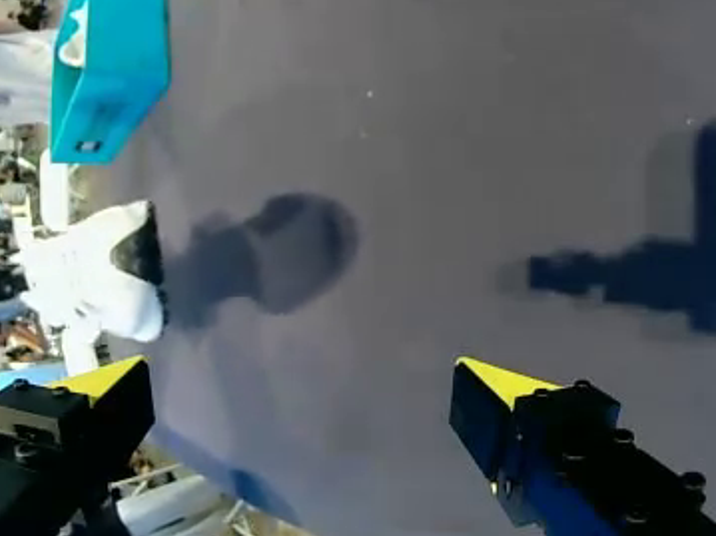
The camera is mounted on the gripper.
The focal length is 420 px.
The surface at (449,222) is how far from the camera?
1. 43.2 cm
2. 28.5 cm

2.

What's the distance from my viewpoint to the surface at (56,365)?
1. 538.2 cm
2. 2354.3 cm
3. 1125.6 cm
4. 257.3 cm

4.

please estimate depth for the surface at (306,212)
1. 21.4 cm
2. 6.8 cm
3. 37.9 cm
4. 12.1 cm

3.

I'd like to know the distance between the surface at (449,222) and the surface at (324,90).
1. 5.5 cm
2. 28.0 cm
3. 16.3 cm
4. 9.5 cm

3.

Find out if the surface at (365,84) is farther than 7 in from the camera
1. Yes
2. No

1.

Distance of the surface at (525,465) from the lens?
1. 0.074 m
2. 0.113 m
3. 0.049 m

1.

